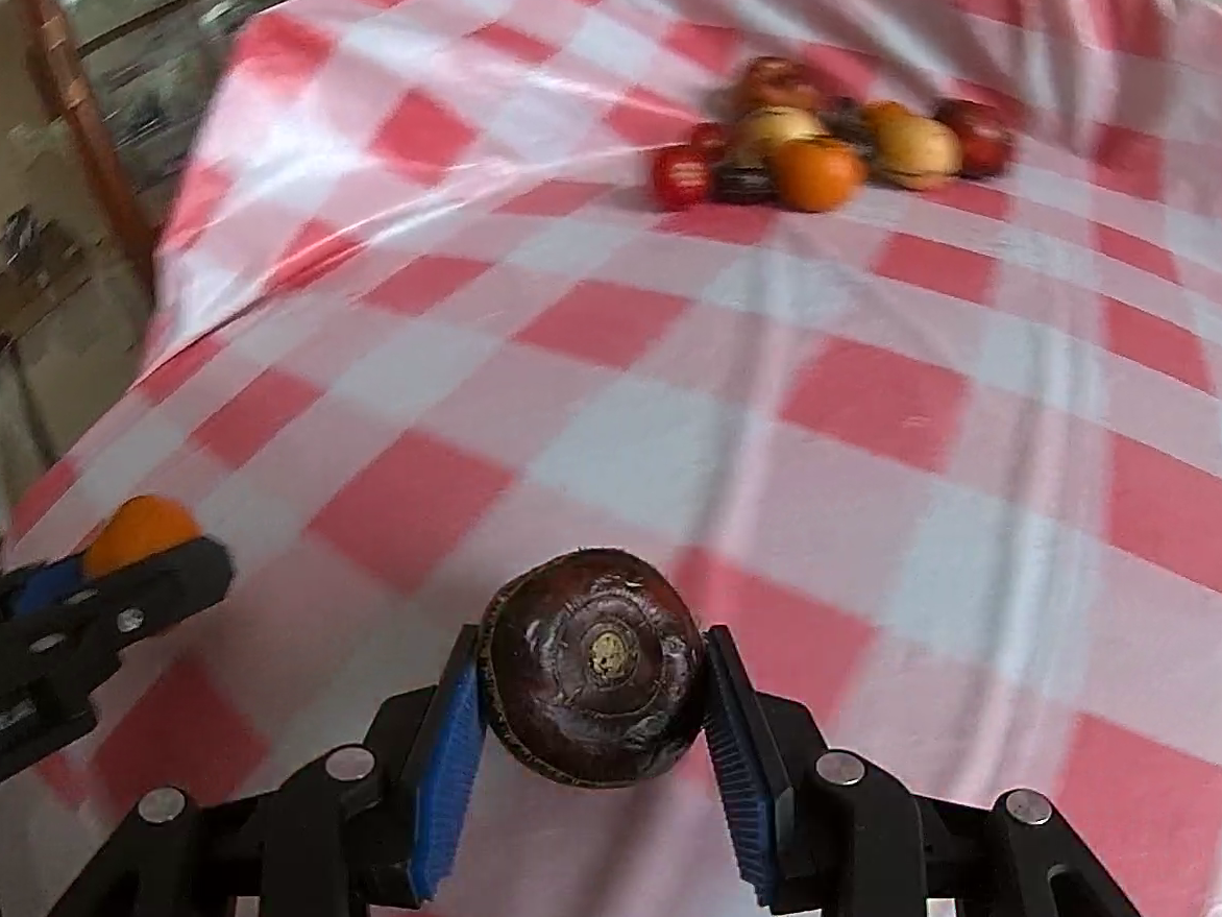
Of the dark brown fruit at (586,644) and the tomato at (679,168), is the tomato at (679,168) the one that isn't nearer the camera?
yes
Is it false that the tomato at (679,168) is closer to the camera than the dark brown fruit at (586,644)?
yes
